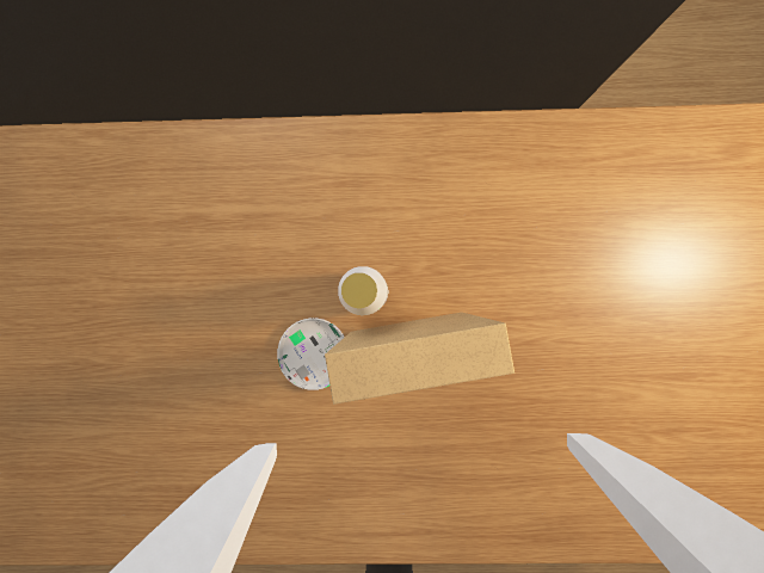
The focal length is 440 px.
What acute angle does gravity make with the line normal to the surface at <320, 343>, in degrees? 0
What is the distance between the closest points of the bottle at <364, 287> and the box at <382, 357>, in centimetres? 1.8
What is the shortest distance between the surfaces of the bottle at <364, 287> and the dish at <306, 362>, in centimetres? 3.0
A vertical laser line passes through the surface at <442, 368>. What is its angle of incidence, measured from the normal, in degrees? 0
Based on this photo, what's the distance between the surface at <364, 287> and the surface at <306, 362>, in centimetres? 17.4
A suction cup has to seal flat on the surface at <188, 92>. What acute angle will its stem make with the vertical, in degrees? 90
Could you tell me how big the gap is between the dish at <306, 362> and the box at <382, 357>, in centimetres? 0.6
